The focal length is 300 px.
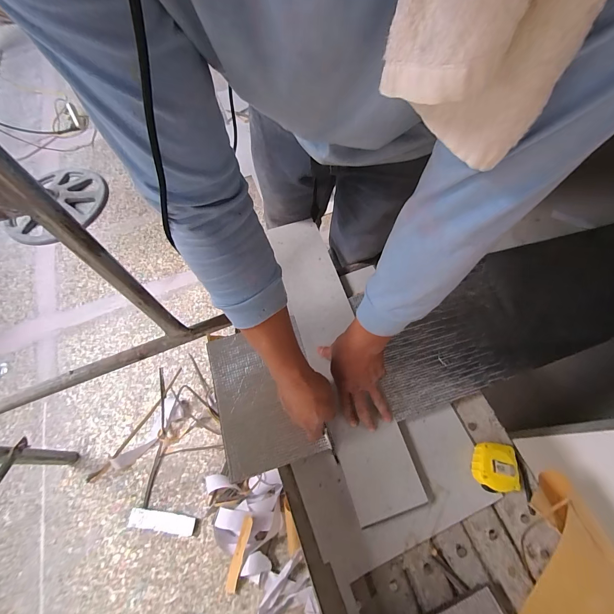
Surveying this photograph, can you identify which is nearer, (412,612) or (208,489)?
(412,612)

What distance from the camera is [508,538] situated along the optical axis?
1.563ft

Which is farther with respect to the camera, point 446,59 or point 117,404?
point 117,404

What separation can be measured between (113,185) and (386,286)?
168.9 centimetres

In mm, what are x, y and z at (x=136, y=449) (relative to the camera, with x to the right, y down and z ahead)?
(-553, 463, 982)

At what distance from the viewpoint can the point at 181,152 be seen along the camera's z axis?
0.25 m

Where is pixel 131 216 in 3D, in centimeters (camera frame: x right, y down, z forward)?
(-82.5, -42.6, 142.0)

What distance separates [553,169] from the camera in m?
0.20

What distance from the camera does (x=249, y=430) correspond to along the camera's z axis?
1.739ft

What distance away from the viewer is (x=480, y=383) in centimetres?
54.8

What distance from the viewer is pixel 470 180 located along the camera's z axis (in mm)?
223

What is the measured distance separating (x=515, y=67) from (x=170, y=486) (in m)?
1.17

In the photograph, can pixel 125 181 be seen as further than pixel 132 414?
Yes

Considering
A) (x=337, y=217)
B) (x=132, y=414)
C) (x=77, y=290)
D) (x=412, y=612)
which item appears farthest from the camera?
(x=77, y=290)

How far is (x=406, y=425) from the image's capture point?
1.756ft

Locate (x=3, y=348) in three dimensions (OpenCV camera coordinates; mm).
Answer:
(-1167, 160, 1161)

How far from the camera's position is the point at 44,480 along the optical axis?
96.9 cm

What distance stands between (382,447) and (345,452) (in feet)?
0.20

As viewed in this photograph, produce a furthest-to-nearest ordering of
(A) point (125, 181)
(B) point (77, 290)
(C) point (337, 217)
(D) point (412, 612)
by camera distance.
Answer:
(A) point (125, 181)
(B) point (77, 290)
(C) point (337, 217)
(D) point (412, 612)

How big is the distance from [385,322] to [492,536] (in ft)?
1.35

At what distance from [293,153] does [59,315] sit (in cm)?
123.1

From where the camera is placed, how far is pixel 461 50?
0.13m

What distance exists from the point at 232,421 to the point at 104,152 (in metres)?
1.80
